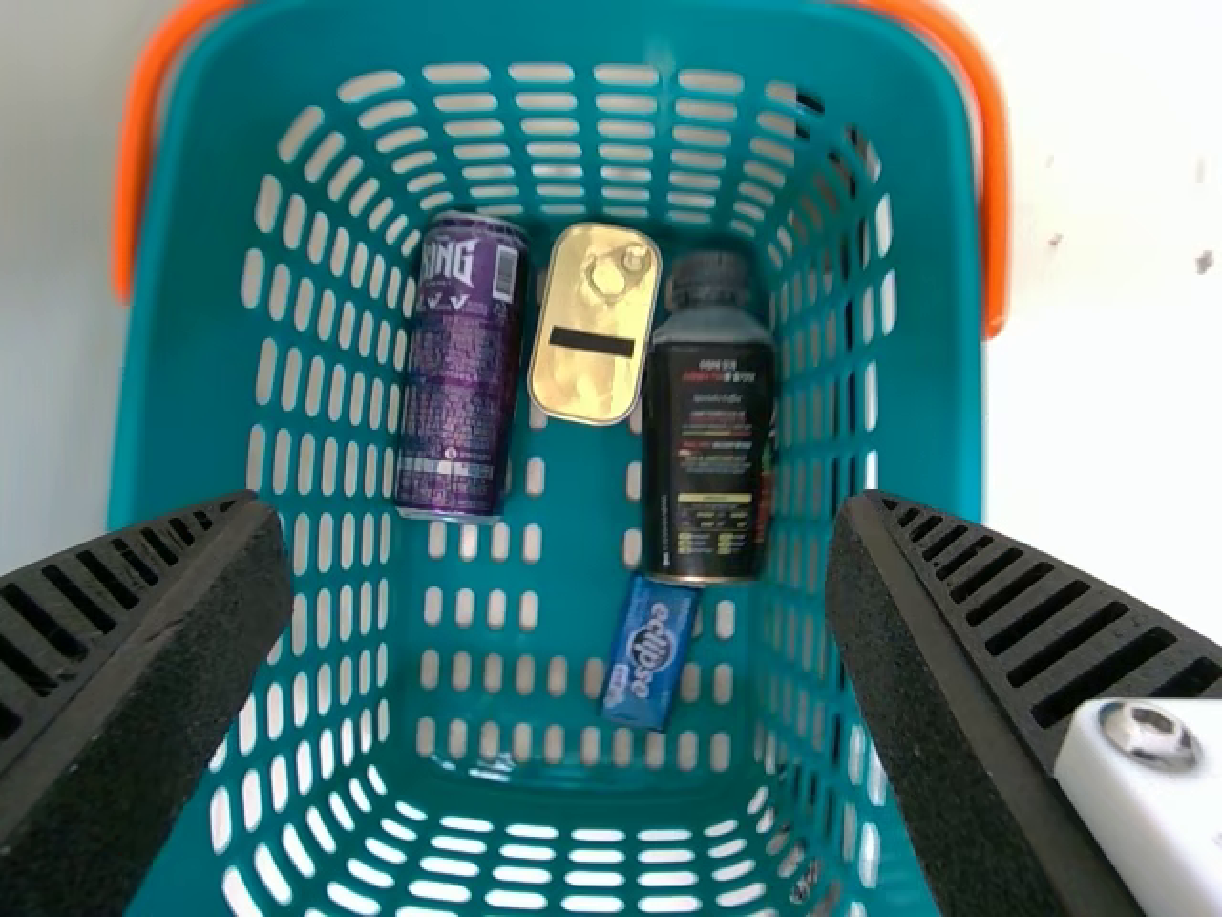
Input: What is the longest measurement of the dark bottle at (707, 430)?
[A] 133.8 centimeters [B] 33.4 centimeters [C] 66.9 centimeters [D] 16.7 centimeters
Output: D
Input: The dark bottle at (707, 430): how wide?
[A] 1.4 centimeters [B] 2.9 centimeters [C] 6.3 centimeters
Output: C
